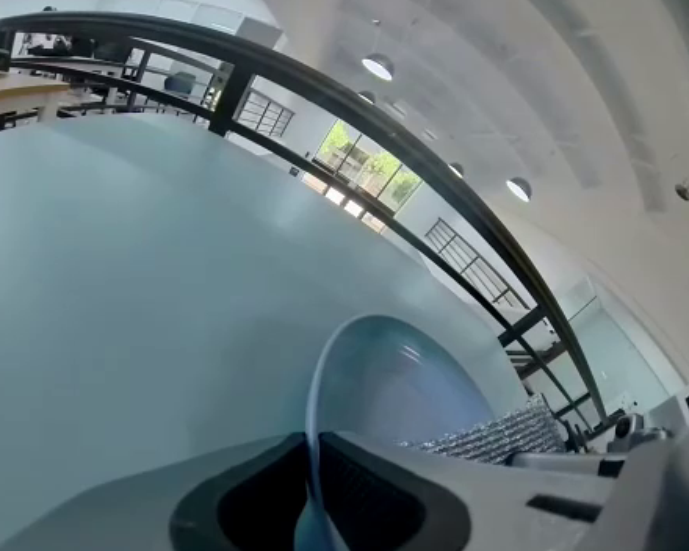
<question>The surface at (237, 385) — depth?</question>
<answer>roughly 0.120 m</answer>
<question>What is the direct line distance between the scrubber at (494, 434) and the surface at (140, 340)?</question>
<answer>roughly 0.236 m</answer>
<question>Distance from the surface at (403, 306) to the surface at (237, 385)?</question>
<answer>roughly 0.310 m</answer>
